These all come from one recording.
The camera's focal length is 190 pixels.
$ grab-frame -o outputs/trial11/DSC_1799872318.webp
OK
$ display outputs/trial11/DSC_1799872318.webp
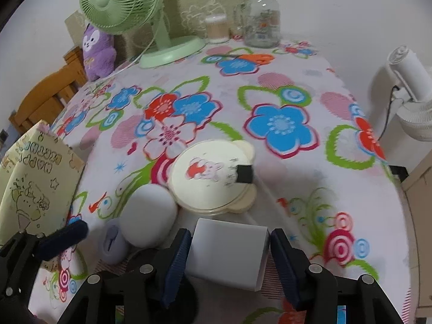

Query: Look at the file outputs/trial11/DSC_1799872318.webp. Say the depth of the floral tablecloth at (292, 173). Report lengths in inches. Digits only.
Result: 6.2
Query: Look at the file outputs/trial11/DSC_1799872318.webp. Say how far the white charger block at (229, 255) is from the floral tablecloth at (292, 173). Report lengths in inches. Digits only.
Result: 3.7
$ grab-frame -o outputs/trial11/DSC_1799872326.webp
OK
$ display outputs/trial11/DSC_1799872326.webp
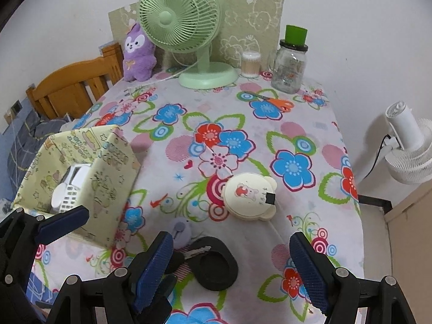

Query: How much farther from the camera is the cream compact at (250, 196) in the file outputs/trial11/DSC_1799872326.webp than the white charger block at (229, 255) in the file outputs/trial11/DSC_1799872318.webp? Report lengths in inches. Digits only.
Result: 6.1
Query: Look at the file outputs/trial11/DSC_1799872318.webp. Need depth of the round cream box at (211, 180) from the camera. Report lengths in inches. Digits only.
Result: 5.9
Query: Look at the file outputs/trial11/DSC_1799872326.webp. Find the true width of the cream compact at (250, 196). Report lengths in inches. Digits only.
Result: 2.9
